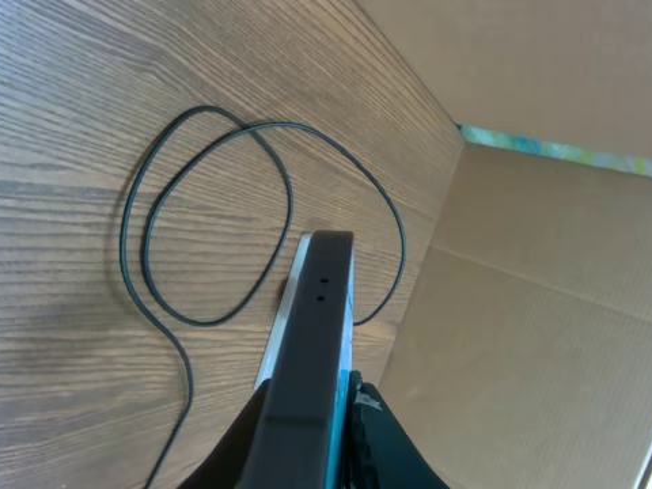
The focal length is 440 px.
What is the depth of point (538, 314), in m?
0.75
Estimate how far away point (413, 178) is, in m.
0.72
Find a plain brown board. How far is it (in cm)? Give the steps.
Pixel: (616, 237)
Edge pixels: (571, 294), (612, 171)
Size in the image = √((612 - 571)² + (294 - 171)²) = 130 px
Real size ≈ 21.1 cm
Distance = focal length · real size / size in the image = 440 · 21.1 / 130 = 71.4 cm
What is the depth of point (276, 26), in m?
0.40
